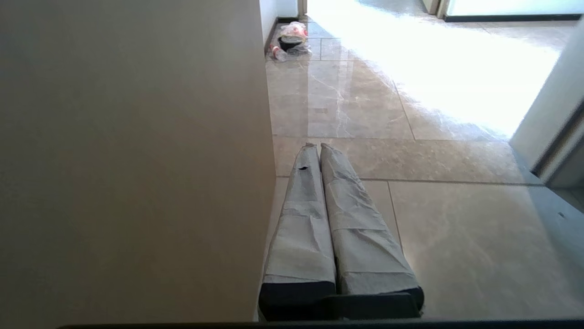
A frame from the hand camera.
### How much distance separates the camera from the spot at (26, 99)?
It's 14.3 cm away.

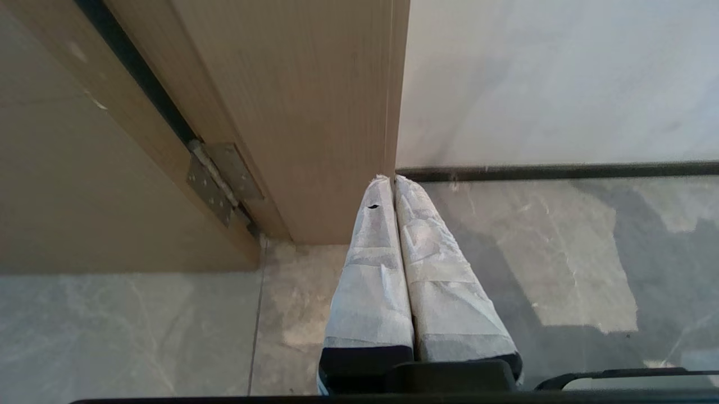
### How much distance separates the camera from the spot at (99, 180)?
It's 41.6 cm away.

